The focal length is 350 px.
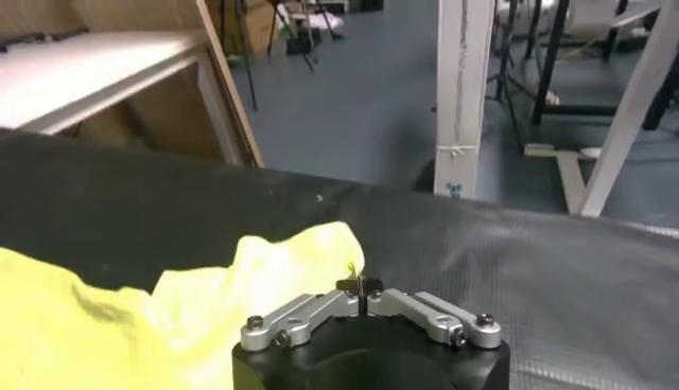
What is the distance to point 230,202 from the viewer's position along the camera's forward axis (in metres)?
0.32

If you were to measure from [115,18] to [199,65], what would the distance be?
594 mm

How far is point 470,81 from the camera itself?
0.83 meters

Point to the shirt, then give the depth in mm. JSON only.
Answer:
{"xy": [159, 306], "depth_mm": 226}

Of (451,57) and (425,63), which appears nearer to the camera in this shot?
(451,57)

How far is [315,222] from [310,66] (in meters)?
2.99

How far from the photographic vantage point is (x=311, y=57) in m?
3.27

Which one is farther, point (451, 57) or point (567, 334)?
point (451, 57)

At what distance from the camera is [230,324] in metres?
0.22

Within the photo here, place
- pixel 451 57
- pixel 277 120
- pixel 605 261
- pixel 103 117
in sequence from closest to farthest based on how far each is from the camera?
1. pixel 605 261
2. pixel 451 57
3. pixel 103 117
4. pixel 277 120

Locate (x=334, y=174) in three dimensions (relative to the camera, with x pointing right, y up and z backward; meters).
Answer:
(-0.033, 0.137, -1.770)

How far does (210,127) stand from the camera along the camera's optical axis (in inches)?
44.95

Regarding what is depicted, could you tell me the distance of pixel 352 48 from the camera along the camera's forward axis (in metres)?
3.33

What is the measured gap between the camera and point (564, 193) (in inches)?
55.17

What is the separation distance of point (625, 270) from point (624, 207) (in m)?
1.45

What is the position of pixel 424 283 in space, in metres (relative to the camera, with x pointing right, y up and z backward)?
(0.055, -0.054, -0.229)

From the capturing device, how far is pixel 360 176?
1727 millimetres

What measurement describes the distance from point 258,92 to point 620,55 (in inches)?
103.18
